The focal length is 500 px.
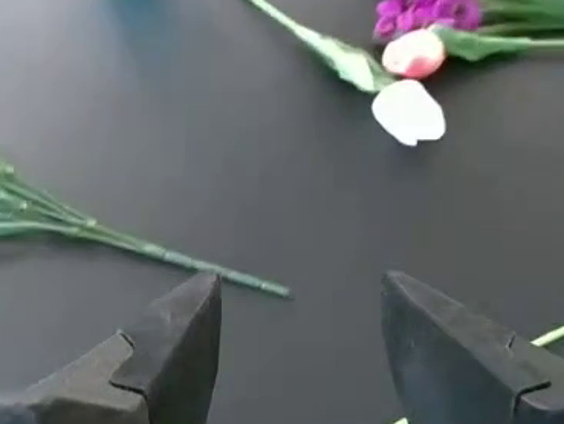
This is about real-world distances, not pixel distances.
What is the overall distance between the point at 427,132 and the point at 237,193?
0.452 ft

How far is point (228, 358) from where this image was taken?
26.8 centimetres

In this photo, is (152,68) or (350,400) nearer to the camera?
(350,400)

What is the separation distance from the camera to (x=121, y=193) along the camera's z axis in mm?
311

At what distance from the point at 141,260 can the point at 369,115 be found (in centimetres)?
19.1

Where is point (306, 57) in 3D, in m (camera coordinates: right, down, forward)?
(0.019, -0.120, 0.387)

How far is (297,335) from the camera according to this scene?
0.277 metres

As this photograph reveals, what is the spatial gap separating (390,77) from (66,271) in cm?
25.9

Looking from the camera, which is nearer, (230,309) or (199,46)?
(230,309)

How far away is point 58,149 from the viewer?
32.3 centimetres

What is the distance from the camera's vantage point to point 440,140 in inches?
14.11

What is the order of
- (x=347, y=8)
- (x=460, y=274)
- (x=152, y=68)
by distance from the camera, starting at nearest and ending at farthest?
(x=460, y=274)
(x=152, y=68)
(x=347, y=8)

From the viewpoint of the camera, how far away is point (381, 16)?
0.407 m

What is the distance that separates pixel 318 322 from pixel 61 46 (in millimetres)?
281

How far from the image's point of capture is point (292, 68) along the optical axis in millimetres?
380

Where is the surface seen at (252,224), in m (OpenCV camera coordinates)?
(-0.019, 0.008, 0.309)

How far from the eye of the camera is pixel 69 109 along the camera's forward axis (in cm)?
34.1

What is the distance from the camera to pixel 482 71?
39.9 cm

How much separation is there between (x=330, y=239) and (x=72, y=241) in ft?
0.515

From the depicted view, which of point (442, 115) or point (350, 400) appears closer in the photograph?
point (350, 400)

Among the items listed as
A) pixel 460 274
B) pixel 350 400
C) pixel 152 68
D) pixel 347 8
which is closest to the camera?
pixel 350 400

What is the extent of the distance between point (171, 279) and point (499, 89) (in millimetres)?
287

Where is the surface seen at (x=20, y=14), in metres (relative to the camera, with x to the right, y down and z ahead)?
(-0.209, -0.157, 0.384)
